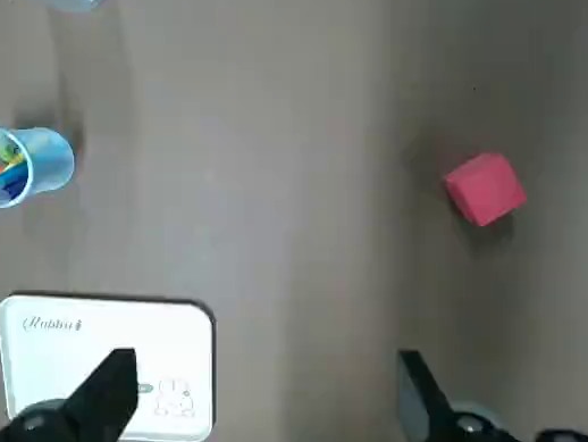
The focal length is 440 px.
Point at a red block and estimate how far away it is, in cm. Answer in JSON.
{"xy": [486, 190], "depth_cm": 50.1}
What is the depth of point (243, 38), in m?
0.536
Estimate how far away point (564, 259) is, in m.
0.577
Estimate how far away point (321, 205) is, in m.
0.575
